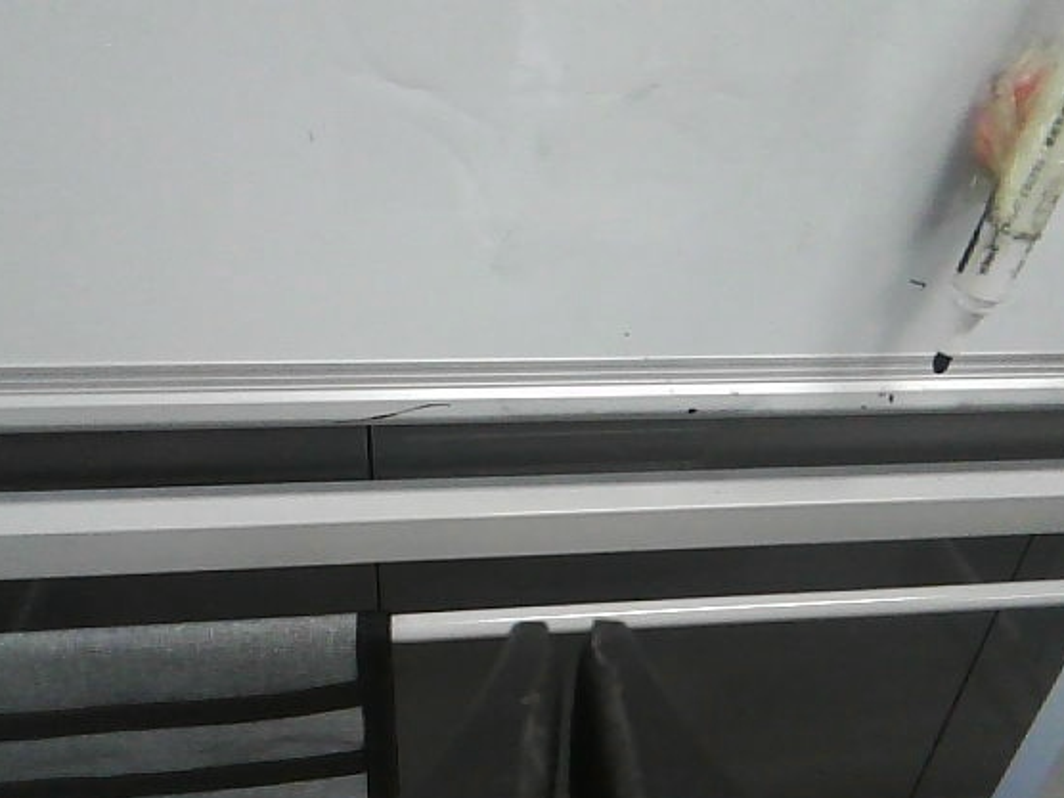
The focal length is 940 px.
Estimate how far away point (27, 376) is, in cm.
25.3
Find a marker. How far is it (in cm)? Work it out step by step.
Position in the image: (1040, 119)
Edge pixels: (979, 151), (1060, 193)
Apparent size = √((1060 − 979)² + (193 − 151)²) = 91 px
Physical size ≈ 2.3 cm
Depth = focal length × physical size ÷ apparent size = 940 × 2.3 ÷ 91 = 23.8 cm
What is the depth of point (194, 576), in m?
0.305
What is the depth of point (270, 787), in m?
0.358
